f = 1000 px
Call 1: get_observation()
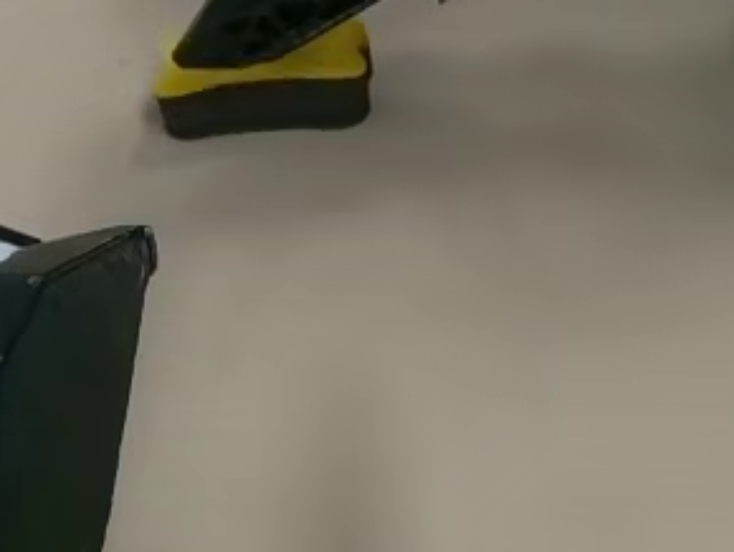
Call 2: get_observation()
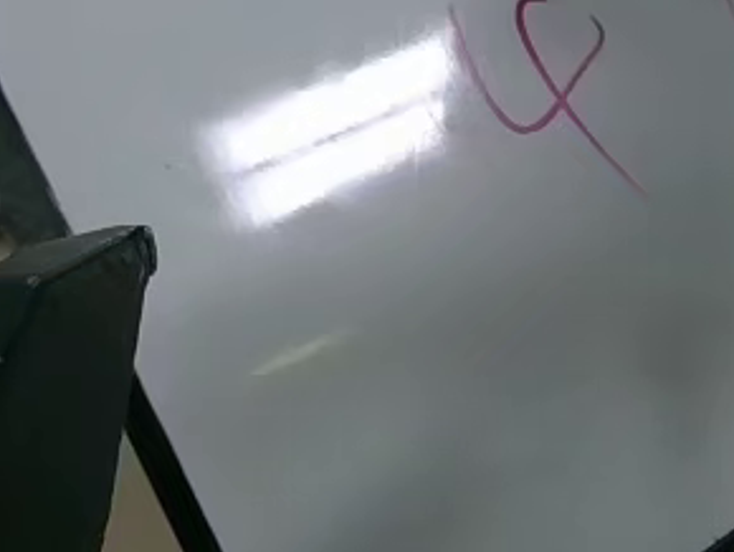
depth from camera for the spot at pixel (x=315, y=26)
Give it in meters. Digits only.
0.174
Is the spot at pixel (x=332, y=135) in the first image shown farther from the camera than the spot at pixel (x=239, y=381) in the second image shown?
Yes.
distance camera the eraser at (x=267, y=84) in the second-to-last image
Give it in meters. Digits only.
0.325
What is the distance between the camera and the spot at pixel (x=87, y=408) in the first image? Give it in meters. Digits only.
0.085
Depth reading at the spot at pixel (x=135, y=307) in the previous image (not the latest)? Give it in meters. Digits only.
0.102
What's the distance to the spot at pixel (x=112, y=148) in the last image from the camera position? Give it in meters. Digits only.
0.161
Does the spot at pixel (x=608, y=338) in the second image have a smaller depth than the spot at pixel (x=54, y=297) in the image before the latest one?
No.
